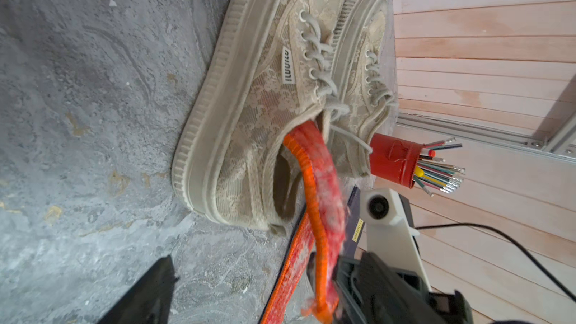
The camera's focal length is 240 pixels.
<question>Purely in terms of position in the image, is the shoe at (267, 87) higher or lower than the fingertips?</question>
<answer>Higher</answer>
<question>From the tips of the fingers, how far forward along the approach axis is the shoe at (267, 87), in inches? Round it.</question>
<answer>4</answer>
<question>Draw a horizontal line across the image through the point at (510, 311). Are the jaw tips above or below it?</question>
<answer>Above</answer>
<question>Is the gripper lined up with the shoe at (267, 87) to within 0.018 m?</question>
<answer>No</answer>
